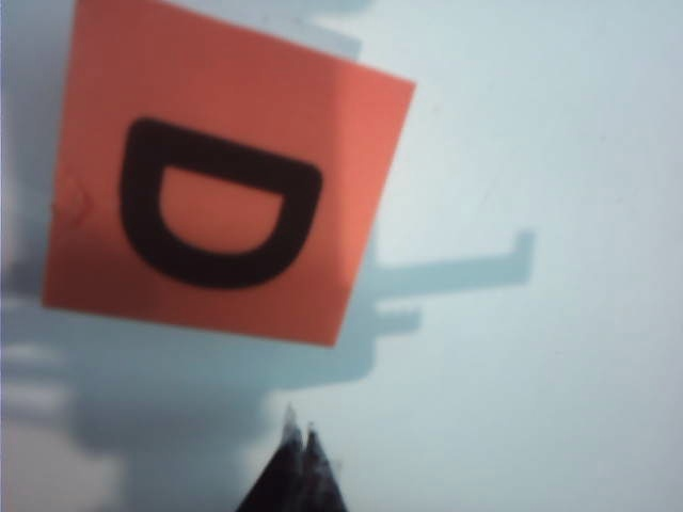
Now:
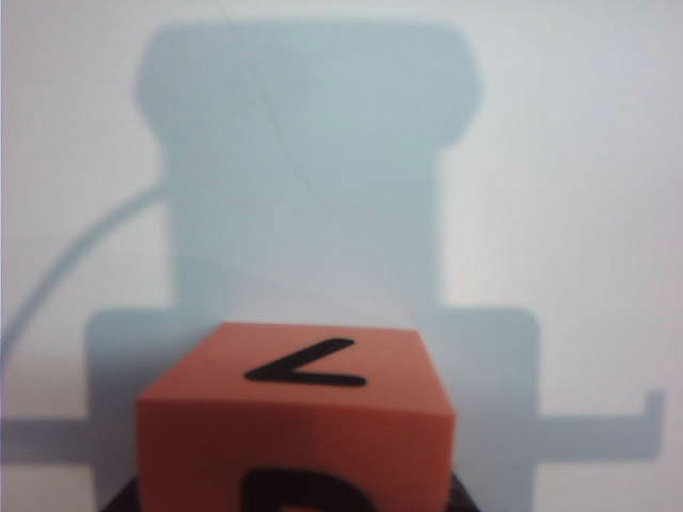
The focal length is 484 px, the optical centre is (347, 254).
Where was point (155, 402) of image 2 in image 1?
moved
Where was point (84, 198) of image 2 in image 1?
out of view
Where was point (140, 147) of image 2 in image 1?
out of view
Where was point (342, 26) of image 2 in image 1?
out of view
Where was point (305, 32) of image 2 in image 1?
out of view
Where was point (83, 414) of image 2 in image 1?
out of view
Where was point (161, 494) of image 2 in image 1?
on the gripper
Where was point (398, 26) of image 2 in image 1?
out of view
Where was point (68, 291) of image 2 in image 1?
out of view
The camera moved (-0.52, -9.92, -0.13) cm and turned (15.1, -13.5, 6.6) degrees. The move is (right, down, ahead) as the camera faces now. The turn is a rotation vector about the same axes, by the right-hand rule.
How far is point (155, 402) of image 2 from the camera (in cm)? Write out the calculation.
Match in image 1: it moved, so can't triangulate
Depth by eye: about 7.3 cm
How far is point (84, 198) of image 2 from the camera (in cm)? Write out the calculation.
Match in image 1: out of view, so can't triangulate
Depth by eye: about 12.4 cm
